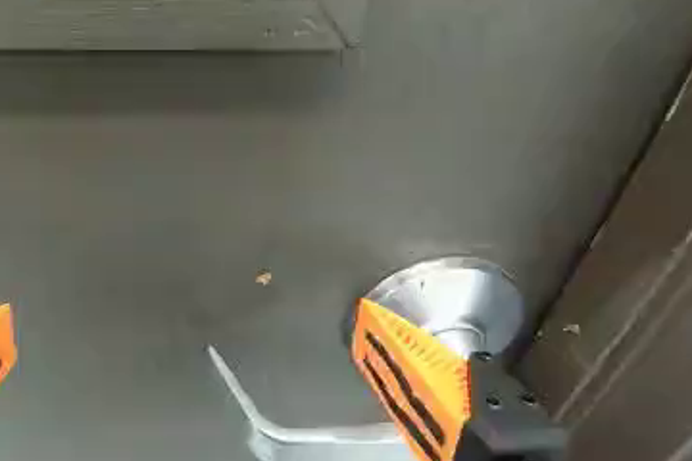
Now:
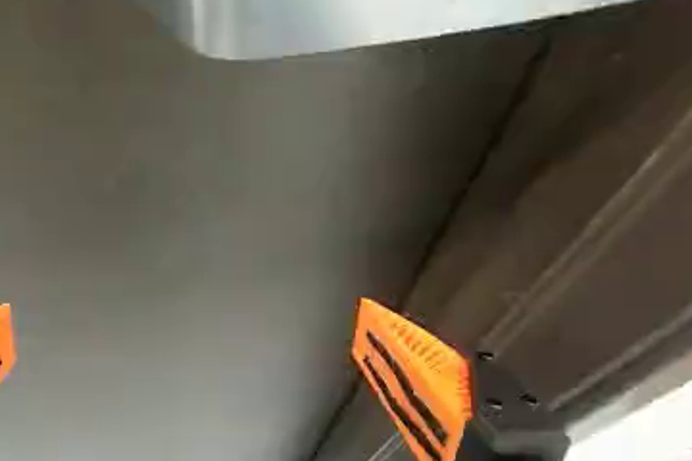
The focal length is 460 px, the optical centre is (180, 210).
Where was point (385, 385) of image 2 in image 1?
on the gripper
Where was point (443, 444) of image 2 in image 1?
on the gripper
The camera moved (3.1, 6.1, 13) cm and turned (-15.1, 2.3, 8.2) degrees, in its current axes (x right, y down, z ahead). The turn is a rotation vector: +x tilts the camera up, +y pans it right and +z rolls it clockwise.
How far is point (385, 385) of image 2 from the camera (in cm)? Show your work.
Match in image 1: it moves with the camera, so can't triangulate
Depth by eye ≈ 15.9 cm
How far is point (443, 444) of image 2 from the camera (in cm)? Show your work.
Match in image 1: it moves with the camera, so can't triangulate
Depth by eye ≈ 12.3 cm
